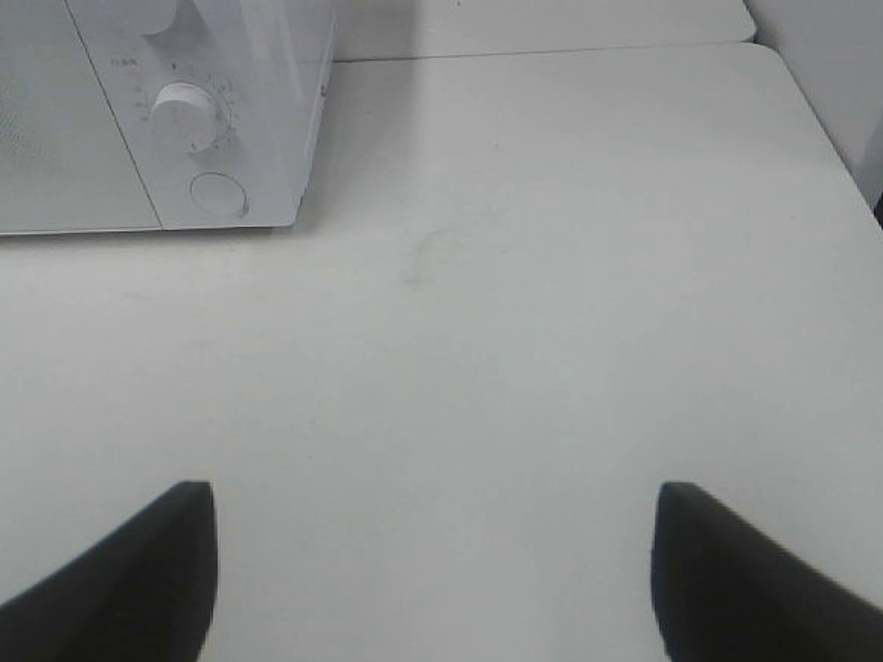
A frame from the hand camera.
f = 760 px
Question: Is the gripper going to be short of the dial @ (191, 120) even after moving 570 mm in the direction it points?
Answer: no

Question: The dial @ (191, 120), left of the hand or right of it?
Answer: left

